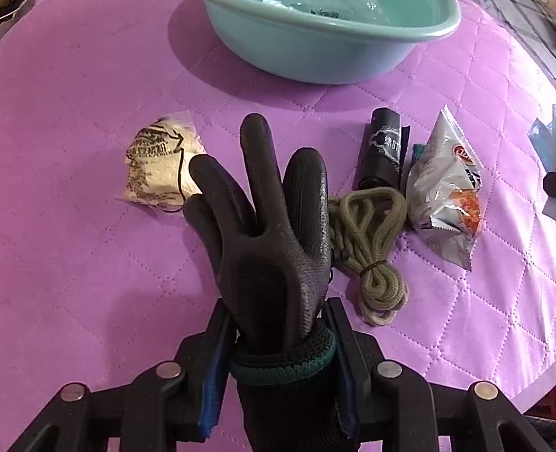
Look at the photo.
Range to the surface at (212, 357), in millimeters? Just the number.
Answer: 82
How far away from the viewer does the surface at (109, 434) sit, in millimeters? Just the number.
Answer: 61
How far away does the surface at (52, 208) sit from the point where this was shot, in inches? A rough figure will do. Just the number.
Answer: 8
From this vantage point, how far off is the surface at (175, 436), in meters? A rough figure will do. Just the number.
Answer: 0.06
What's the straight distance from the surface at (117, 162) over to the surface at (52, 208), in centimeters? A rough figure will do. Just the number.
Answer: 6
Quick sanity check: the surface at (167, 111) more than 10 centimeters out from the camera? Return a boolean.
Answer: true
